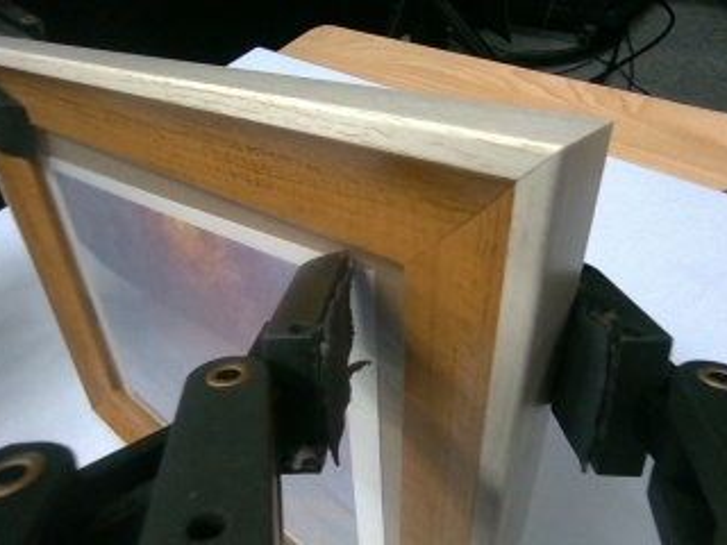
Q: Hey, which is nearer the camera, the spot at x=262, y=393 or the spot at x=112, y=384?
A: The spot at x=262, y=393
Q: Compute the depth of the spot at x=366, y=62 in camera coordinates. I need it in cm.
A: 54.7 centimeters
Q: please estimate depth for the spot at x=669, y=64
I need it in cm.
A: 135.8 centimeters
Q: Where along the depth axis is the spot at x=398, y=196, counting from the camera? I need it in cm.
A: 7.8 centimeters
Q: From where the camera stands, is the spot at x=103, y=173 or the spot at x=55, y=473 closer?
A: The spot at x=55, y=473
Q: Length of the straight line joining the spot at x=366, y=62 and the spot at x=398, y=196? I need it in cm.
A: 51.8 centimeters
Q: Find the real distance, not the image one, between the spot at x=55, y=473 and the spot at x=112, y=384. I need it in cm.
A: 24.9 centimeters
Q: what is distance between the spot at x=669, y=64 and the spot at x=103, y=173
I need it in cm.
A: 162.9 centimeters
